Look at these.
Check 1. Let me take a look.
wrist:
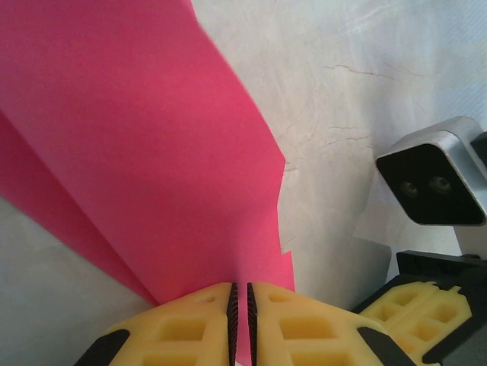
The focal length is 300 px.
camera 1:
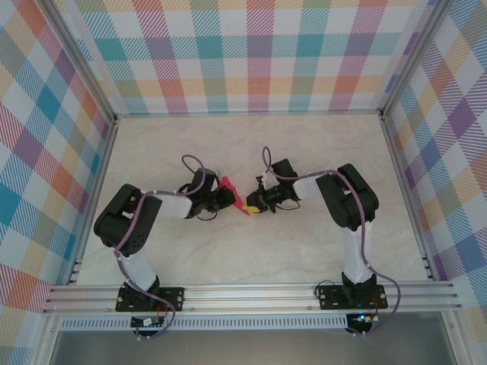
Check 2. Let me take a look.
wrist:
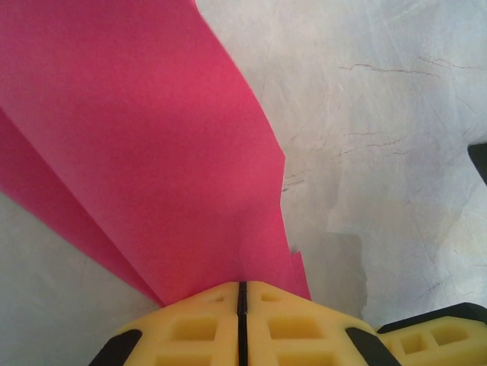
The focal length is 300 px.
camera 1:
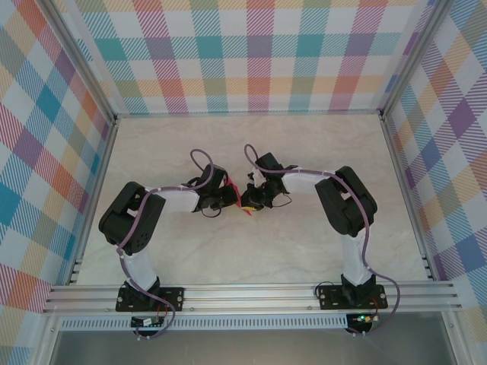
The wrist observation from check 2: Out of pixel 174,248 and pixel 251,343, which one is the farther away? pixel 174,248
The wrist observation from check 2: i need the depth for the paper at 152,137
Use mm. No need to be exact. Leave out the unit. 76
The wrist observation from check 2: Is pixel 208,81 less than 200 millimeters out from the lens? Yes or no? Yes
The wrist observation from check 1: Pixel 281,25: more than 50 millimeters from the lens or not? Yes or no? Yes
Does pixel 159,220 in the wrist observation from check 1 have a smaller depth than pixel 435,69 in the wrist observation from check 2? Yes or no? Yes
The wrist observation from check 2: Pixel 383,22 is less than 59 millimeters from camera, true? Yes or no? No
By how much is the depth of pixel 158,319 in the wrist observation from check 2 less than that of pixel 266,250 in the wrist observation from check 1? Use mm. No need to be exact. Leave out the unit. 35
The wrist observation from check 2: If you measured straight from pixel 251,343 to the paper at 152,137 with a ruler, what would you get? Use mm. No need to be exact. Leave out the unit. 52
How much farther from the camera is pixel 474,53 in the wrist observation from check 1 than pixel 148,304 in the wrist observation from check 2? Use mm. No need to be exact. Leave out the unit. 182
